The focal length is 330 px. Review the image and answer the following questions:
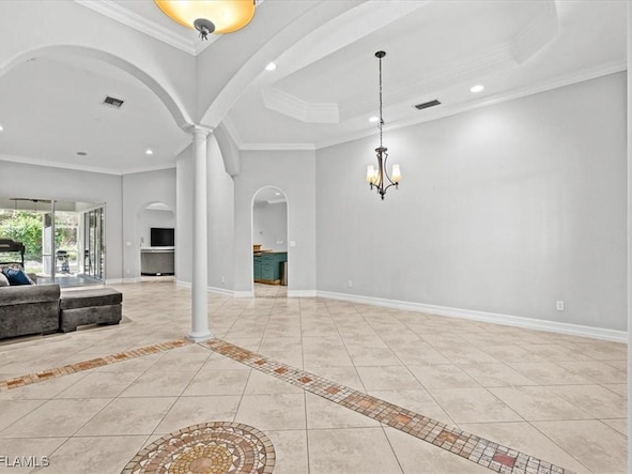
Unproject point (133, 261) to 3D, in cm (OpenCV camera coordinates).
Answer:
(-552, 74, 992)

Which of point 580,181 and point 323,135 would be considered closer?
point 580,181

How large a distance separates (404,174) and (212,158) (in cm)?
452

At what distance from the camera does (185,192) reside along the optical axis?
8.47m

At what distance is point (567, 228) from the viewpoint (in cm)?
442

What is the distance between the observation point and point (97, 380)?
2958 millimetres

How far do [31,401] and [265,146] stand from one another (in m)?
5.76

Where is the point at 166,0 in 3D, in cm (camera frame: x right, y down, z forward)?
(-80, -126, 176)

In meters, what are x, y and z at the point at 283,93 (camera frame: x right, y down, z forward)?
(-0.52, -2.34, 5.37)

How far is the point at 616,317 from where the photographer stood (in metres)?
4.11

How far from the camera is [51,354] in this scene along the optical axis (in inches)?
143

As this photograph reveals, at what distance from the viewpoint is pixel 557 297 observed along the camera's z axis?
4.50m

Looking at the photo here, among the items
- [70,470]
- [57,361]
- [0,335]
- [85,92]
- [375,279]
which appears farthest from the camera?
[375,279]

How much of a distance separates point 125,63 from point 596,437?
5083mm

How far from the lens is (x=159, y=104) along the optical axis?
5.52 m

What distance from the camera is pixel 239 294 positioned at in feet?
23.6

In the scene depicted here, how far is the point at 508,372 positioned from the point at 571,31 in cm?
352

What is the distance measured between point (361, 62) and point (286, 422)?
4.28 metres

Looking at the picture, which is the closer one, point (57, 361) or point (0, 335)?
point (57, 361)

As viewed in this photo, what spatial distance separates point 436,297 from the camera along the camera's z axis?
5614mm

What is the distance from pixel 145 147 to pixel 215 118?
477 centimetres

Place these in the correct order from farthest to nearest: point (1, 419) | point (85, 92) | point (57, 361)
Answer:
point (85, 92) > point (57, 361) > point (1, 419)

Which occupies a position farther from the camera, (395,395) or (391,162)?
(391,162)
